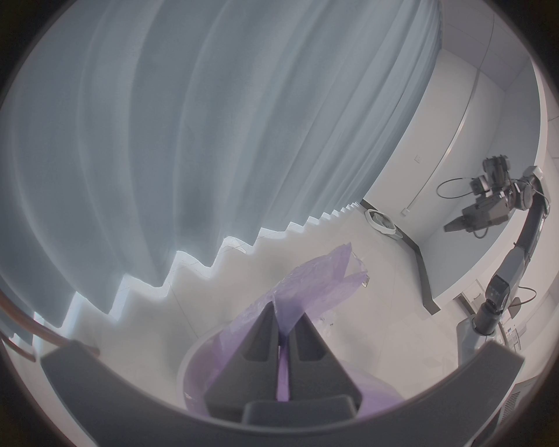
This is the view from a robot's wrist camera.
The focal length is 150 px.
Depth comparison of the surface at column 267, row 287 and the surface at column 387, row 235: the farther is the surface at column 387, row 235.
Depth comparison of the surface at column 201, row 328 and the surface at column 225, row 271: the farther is the surface at column 225, row 271.
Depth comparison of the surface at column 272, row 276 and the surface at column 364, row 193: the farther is the surface at column 364, row 193.
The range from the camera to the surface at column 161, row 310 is 34.1cm.
